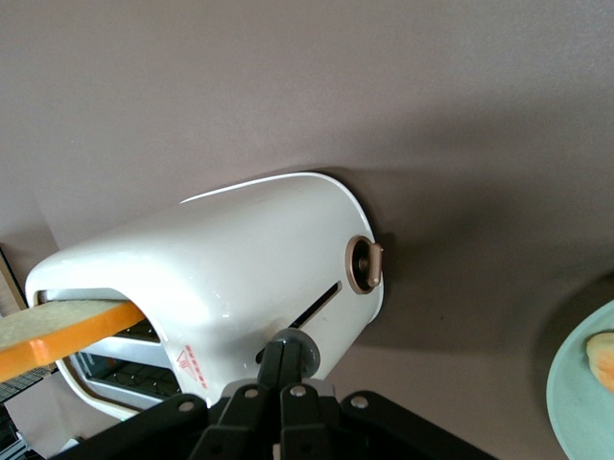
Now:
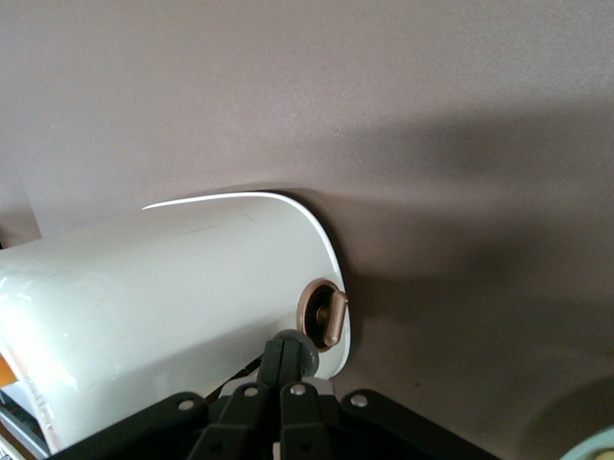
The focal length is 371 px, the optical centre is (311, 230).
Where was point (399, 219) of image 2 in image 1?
[417, 181]
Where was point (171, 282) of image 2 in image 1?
[259, 237]
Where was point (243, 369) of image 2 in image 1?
[318, 302]
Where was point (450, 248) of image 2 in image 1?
[461, 199]
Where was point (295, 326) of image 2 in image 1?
[346, 272]
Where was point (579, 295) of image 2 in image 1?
[564, 220]
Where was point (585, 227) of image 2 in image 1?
[563, 166]
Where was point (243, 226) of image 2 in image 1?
[295, 197]
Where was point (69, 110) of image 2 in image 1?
[90, 124]
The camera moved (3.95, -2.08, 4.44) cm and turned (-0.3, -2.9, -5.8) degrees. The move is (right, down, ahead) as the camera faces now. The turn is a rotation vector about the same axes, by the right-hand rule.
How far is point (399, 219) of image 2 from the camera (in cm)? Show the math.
Same point in image 1: (417, 181)
Lens distortion: small
With the camera's turn undone = (417, 181) rotated by (0.3, 2.9, 5.8) degrees = (442, 190)
Shift in x = 442 - 399 = 43 px
Pixels from centre = 442 - 311 = 131 px
Depth = (focal length · move right - pixels from centre · move ahead) / shift = (371 · 3.95 - 131 · 4.44) / 43 = (1465.45 - 581.64) / 43 = 883.81 / 43 = 20.6 cm
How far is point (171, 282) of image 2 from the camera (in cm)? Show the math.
Same point in image 1: (259, 237)
Lens distortion: small
With the camera's turn undone = (259, 237) rotated by (0.3, 2.9, 5.8) degrees = (278, 231)
Shift in x = 278 - 171 = 107 px
Pixels from centre = 278 - 311 = -33 px
Depth = (focal length · move right - pixels from centre · move ahead) / shift = (371 · 3.95 - (-33) · 4.44) / 107 = (1465.45 - (-146.52)) / 107 = 1611.97 / 107 = 15.1 cm
